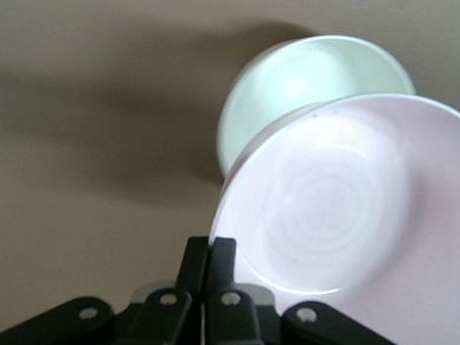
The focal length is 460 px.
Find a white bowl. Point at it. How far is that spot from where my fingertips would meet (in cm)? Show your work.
Where the fingertips would meet: pixel (210, 283), depth ≈ 16.4 cm
White bowl: pixel (315, 69), depth ≈ 28.1 cm
Forward = object depth - fingertip depth = 28.1 - 16.4 = 11.7 cm
Right of the fingertips ≈ 5.7 cm
Down from the fingertips ≈ -8.7 cm
Straight-line distance = √(forward² + right² + down²) = √(11.7² + 5.7² + (-8.7)²) = 15.7 cm
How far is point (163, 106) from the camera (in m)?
0.285
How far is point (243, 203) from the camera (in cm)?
18.8
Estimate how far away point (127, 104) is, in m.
0.281
